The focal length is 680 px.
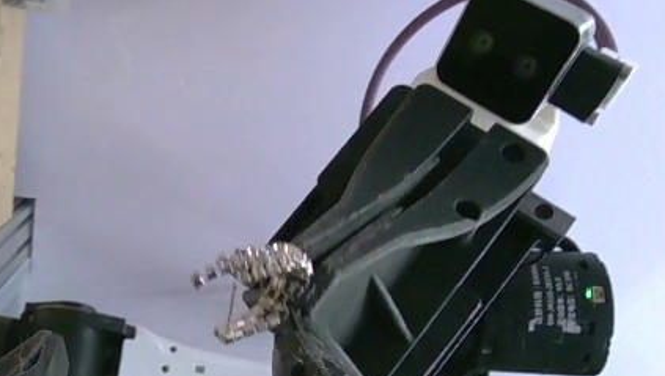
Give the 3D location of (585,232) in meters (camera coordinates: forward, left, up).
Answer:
(0.864, -0.294, -0.054)

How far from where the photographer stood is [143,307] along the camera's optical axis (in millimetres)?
805

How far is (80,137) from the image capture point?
0.751m

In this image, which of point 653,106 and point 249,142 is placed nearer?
point 249,142

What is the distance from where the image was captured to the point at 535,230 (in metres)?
0.247

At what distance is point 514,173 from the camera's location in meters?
0.230

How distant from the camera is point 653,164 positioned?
85.5 cm

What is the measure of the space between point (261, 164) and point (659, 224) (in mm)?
477

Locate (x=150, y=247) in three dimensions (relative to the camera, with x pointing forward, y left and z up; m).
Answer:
(0.791, 0.222, -0.072)

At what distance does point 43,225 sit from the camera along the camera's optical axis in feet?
2.515

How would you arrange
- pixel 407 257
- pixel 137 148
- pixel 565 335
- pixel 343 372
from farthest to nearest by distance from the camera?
pixel 137 148, pixel 565 335, pixel 407 257, pixel 343 372

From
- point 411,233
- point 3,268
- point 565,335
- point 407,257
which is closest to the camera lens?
point 411,233

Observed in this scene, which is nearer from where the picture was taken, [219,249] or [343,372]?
[343,372]

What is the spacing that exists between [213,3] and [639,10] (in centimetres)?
46.4

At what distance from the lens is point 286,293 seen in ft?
0.500

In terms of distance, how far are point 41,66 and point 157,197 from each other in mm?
199

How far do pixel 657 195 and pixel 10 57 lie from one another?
74.3 centimetres

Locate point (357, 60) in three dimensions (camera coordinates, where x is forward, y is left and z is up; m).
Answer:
(0.778, -0.023, 0.141)

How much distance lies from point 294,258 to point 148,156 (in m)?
0.650

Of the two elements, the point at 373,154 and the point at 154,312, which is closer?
the point at 373,154

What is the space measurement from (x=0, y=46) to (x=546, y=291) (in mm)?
524

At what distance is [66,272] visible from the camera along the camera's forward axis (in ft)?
2.567

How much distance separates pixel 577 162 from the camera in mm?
842
